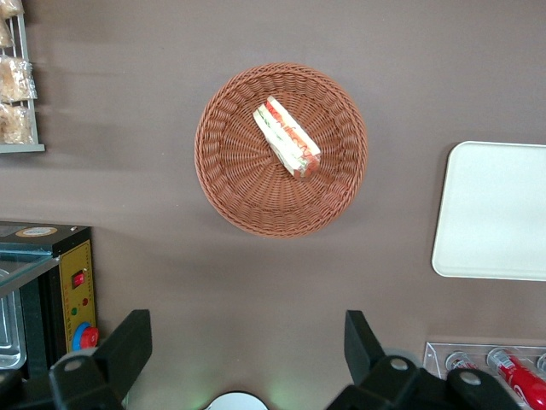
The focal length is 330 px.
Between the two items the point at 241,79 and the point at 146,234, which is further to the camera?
the point at 146,234

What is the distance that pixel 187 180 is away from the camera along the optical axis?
62.7cm

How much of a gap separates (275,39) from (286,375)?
67.2 centimetres

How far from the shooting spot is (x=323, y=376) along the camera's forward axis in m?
0.718

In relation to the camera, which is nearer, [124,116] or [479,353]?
[124,116]

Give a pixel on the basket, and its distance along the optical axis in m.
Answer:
[223, 171], 0.609 m

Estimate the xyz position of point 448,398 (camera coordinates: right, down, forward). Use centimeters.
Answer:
(5.0, 5.5, 9.6)

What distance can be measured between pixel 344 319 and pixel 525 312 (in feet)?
1.234

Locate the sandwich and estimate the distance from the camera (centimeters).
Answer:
(286,137), 51.2 centimeters

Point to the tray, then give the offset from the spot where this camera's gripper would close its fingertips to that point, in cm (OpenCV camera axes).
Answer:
[495,214], offset (43.8, -4.2, 47.3)

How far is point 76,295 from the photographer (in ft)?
1.971

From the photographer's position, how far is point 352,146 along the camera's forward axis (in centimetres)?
57.2

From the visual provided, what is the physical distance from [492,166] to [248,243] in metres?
0.484

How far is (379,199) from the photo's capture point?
63.2 cm

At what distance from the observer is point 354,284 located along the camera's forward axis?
0.671 metres

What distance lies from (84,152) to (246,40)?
1.184ft

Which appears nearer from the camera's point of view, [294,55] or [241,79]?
[241,79]

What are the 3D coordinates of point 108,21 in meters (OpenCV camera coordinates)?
(-0.287, -0.323, 0.567)

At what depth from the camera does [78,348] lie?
1.999ft

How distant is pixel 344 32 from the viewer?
568 mm
